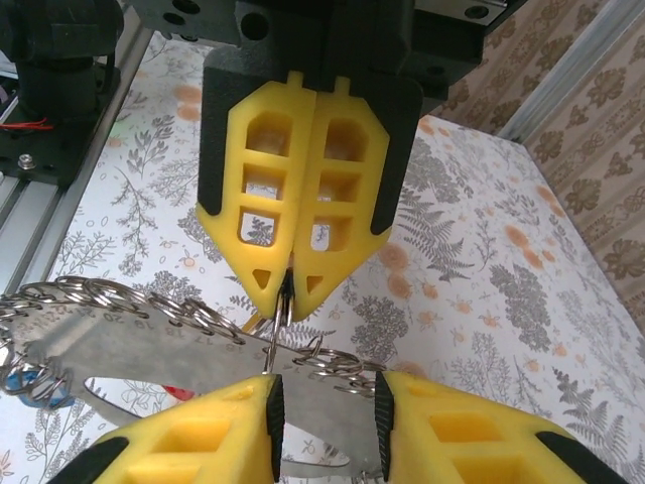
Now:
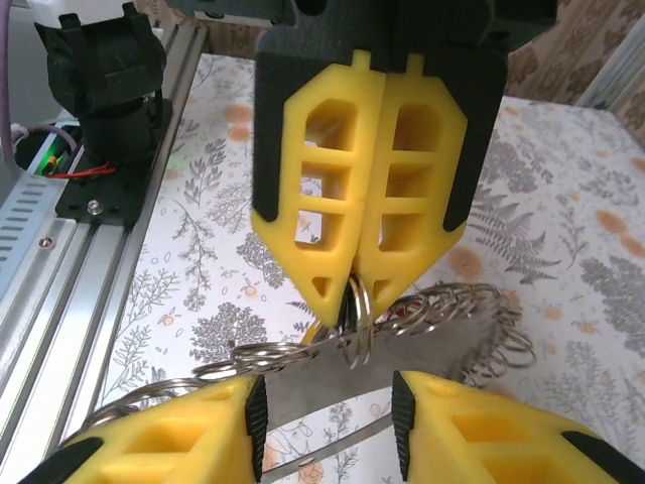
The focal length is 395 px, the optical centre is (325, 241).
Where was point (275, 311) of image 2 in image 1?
[212, 283]
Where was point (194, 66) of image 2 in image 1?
[146, 40]
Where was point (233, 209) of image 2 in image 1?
[177, 183]
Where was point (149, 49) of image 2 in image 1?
[105, 9]
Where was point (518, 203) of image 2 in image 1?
[443, 211]
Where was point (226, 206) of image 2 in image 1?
[170, 179]
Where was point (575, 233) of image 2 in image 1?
[488, 242]
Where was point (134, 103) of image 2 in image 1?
[81, 61]
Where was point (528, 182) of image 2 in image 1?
[453, 194]
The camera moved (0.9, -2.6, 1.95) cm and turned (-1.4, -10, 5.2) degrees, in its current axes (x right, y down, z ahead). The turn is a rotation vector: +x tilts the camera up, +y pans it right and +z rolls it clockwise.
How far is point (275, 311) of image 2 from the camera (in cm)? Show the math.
In image 1: (212, 283)
Lens distortion: small
With the camera's turn undone = (212, 283) rotated by (1.4, 10, -5.2) degrees = (287, 279)
Parallax in y = 279 - 311 = -32 px
Pixels from centre = 279 - 241 = 38 px
Depth = (focal length * move down - pixels from centre * move ahead) / parallax = (395 * (-2.6) - 38 * 1.95) / (-32) = (-1027 - 74.1) / (-32) = -1101.1 / (-32) = 34.4 cm
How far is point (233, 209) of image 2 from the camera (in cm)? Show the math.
In image 1: (177, 183)
Lens distortion: small
With the camera's turn undone = (177, 183) rotated by (1.4, 10, -5.2) degrees = (246, 186)
Parallax in y = 186 - 209 = -23 px
Pixels from centre = 186 - 241 = -55 px
Depth = (focal length * move down - pixels from centre * move ahead) / parallax = (395 * (-2.6) - (-55) * 1.95) / (-23) = (-1027 - (-107.25)) / (-23) = -919.75 / (-23) = 40.0 cm
